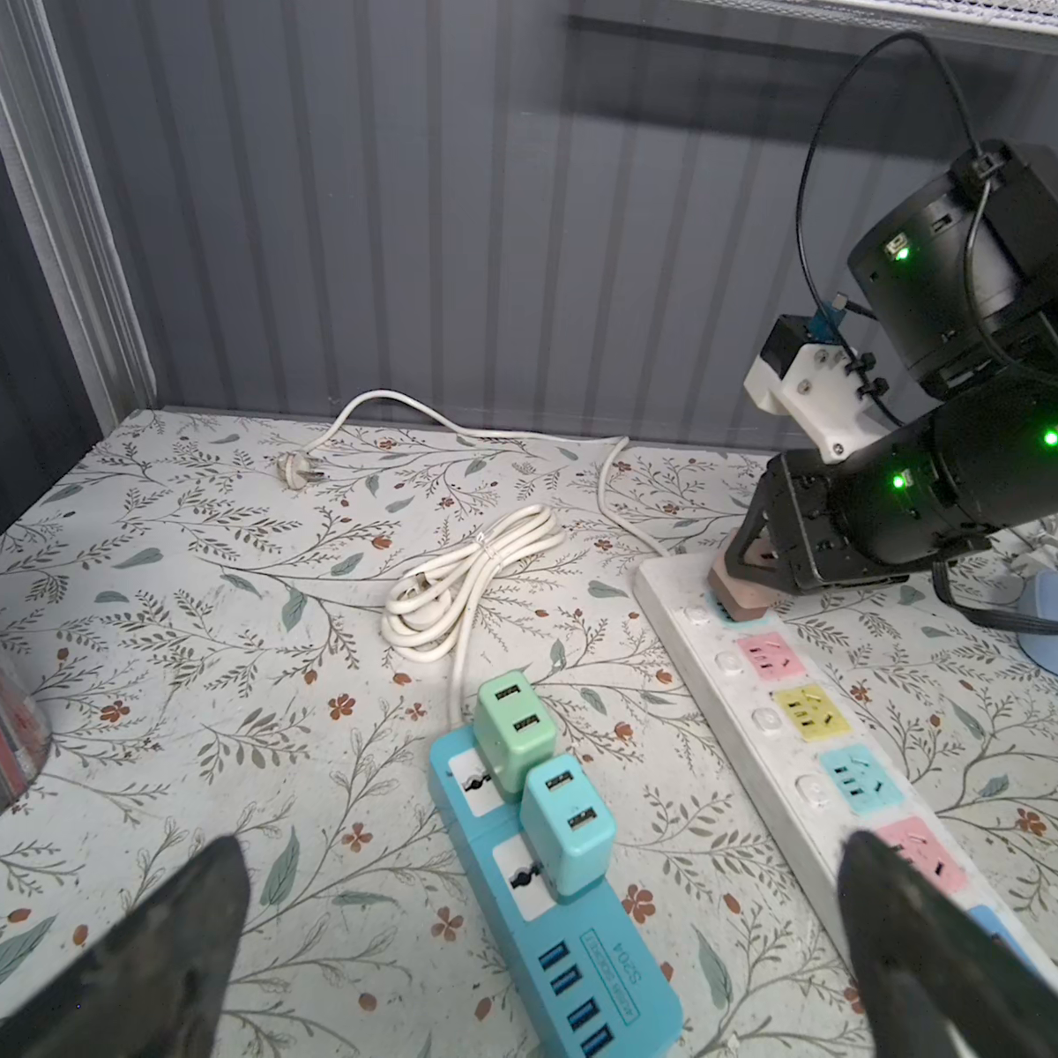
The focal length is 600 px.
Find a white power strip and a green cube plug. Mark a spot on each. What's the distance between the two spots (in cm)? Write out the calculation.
White power strip: at (825, 784), depth ≈ 32.0 cm
Green cube plug: at (514, 725), depth ≈ 27.6 cm
Gap in the image plane ≈ 17.1 cm
Depth gap = 32.0 - 27.6 = 4.4 cm
Total distance = sqrt(gap in the image plane^2 + depth gap^2) = sqrt(17.1^2 + 4.4^2) = 17.7 cm
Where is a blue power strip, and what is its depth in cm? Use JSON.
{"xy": [596, 994], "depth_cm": 23.9}
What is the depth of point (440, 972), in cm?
26.6
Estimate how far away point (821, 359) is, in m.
0.337
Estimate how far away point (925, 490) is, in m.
0.258
